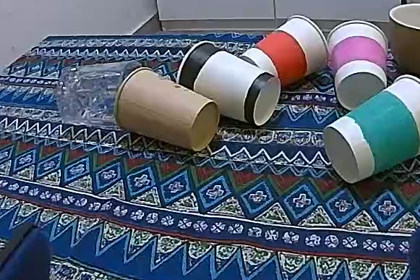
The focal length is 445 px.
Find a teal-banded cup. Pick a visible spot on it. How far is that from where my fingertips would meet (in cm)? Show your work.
Where the fingertips would meet: pixel (229, 229), depth ≈ 12.9 cm
Teal-banded cup: pixel (384, 128), depth ≈ 33.9 cm
Forward = object depth − fingertip depth = 33.9 − 12.9 = 21.0 cm
Right of the fingertips ≈ 12.5 cm
Down from the fingertips ≈ -1.9 cm
Straight-line distance = √(forward² + right² + down²) = √(21.0² + 12.5² + (-1.9)²) = 24.5 cm
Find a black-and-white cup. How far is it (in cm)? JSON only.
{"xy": [229, 81], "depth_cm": 43.6}
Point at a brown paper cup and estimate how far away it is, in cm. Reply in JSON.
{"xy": [164, 108], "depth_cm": 40.9}
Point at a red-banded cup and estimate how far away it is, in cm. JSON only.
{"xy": [287, 50], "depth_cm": 48.5}
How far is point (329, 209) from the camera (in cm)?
34.0
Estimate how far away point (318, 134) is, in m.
0.429
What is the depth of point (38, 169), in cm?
42.2
